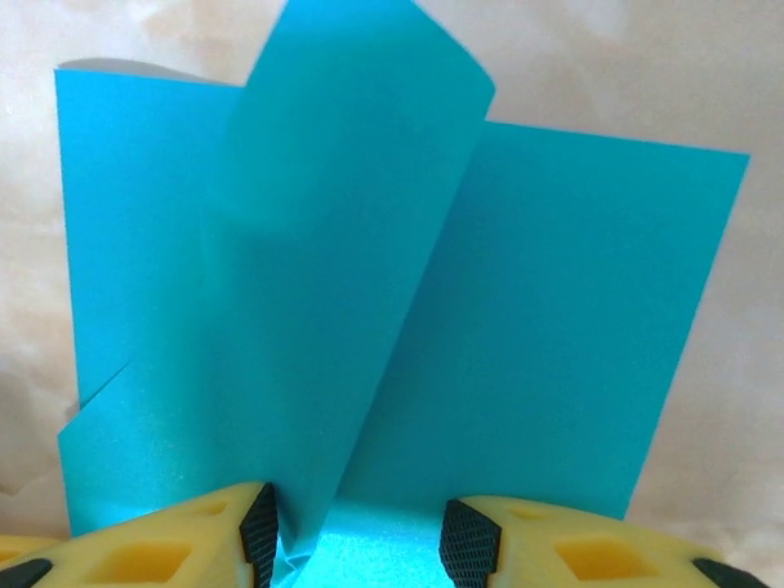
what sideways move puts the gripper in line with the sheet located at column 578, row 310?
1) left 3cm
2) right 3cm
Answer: 2
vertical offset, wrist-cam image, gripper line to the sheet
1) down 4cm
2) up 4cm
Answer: 2
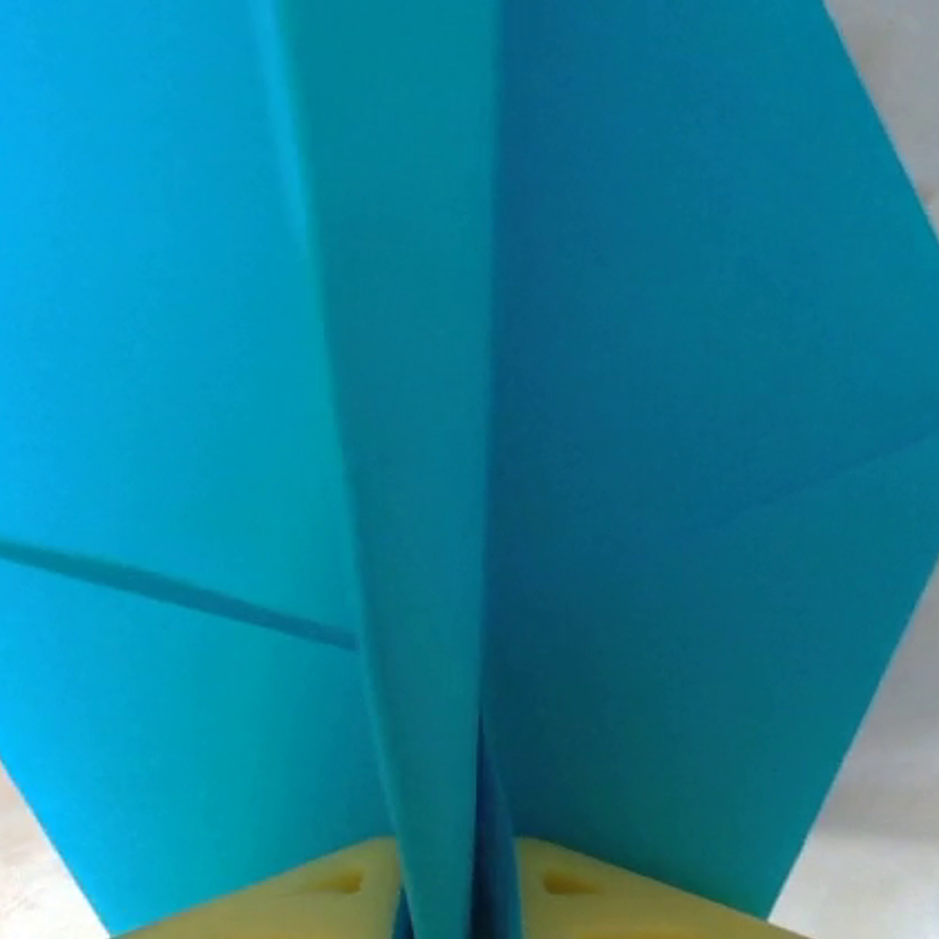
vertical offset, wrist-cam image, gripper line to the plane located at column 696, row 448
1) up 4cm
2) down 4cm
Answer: 1
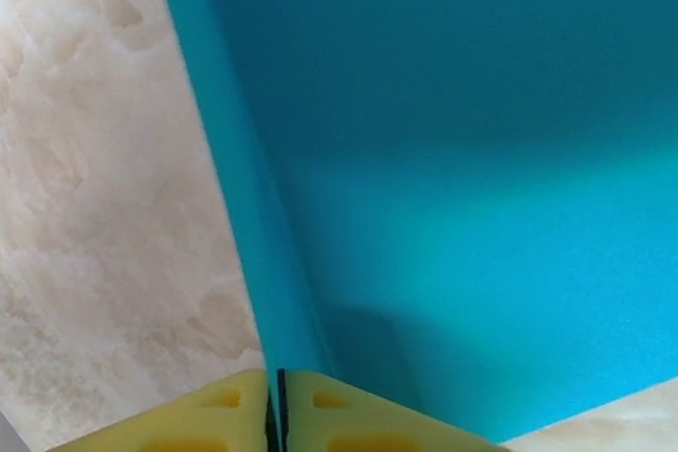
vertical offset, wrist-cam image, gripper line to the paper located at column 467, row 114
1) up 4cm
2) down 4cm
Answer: 1
